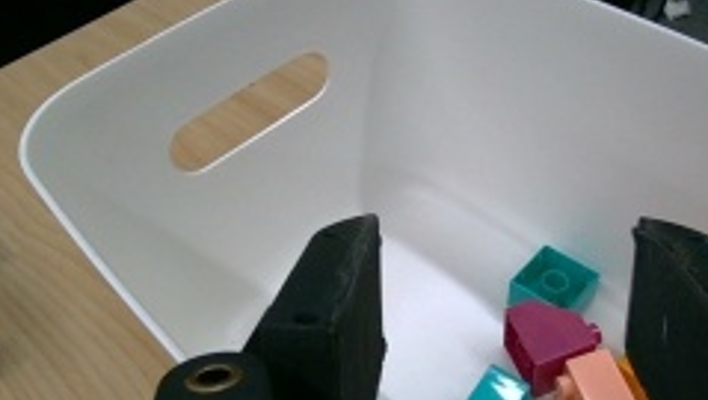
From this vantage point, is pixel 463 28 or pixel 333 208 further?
pixel 333 208

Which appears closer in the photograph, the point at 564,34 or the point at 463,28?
the point at 564,34

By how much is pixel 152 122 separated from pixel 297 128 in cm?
7.0

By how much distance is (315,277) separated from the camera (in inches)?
3.39

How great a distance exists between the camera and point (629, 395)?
9.45 inches

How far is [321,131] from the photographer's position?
1.065 feet

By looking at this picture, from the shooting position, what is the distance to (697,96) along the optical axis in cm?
21.1

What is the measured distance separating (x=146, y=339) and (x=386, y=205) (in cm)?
14.2

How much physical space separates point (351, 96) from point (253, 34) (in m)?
0.065

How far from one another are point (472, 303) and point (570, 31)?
5.54 inches

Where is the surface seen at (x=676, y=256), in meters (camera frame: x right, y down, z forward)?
(0.044, 0.008, 0.083)

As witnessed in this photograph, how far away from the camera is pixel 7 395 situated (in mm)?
338

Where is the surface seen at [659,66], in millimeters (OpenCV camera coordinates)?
(108, -48, 219)

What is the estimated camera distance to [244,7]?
268 millimetres

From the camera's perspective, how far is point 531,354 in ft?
0.845

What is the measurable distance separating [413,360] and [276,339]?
0.239 meters

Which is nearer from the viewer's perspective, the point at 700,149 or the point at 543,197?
the point at 700,149

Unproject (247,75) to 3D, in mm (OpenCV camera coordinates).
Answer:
(-43, -51, 282)

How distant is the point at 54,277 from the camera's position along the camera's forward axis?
0.387m

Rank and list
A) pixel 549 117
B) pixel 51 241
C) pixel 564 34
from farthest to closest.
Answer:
pixel 51 241 → pixel 549 117 → pixel 564 34

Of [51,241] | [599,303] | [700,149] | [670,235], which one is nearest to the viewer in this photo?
[670,235]

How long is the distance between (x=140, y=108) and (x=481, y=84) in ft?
0.474

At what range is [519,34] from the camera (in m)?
0.262
